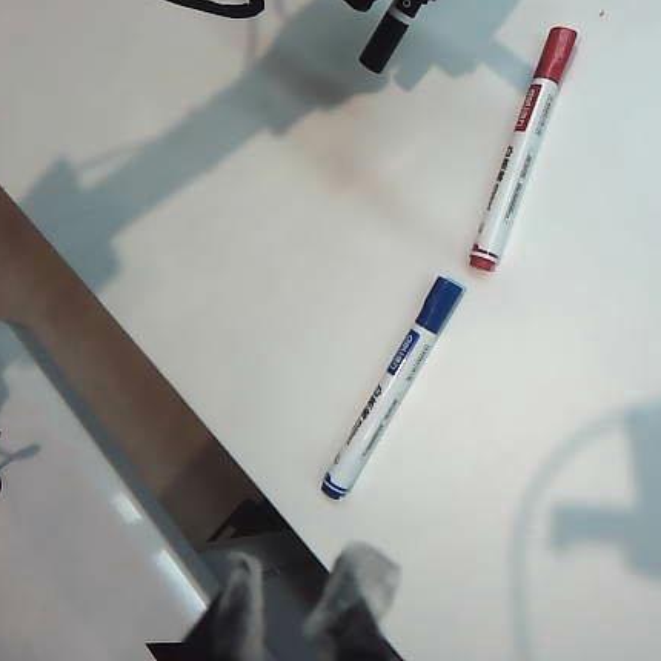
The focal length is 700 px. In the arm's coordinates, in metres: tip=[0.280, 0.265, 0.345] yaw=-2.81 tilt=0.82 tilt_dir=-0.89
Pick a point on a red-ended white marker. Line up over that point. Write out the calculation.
Red-ended white marker: at (535, 108)
Where the gripper would land: (548, 470)
Error right in the picture ≈ 0.003 m
Error up in the picture ≈ 0.200 m
Picture right, in the arm's axes = (cos(yaw), sin(yaw)) = (cos(-2.81), sin(-2.81)) = (-0.946, -0.326)
Picture up, in the arm's axes = (-sin(yaw), cos(yaw)) = (0.326, -0.946)
Move = error right * picture right + error up * picture up = 0.003 * (-0.946, -0.326) + 0.200 * (0.326, -0.946) = (0.062, -0.190) m
Target = tip + move = (0.280, 0.265) + (0.062, -0.190) = (0.342, 0.075) m
Length of the move = sqrt(0.062^2 + (-0.190)^2) = 0.200 m
Already lined up (within 0.02 m)? 0.200 >= 0.02, so no
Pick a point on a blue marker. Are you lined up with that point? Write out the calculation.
Blue marker: at (443, 295)
Where the gripper would land: (548, 470)
Error right in the picture ≈ -0.053 m
Error up in the picture ≈ 0.095 m
Picture right, in the arm's axes = (cos(yaw), sin(yaw)) = (cos(-2.81), sin(-2.81)) = (-0.946, -0.326)
Picture up, in the arm's axes = (-sin(yaw), cos(yaw)) = (0.326, -0.946)
Move = error right * picture right + error up * picture up = -0.053 * (-0.946, -0.326) + 0.095 * (0.326, -0.946) = (0.081, -0.073) m
Target = tip + move = (0.280, 0.265) + (0.081, -0.073) = (0.361, 0.192) m
Length of the move = sqrt(0.081^2 + (-0.073)^2) = 0.109 m
Lined up (within 0.02 m)? 0.109 >= 0.02, so no
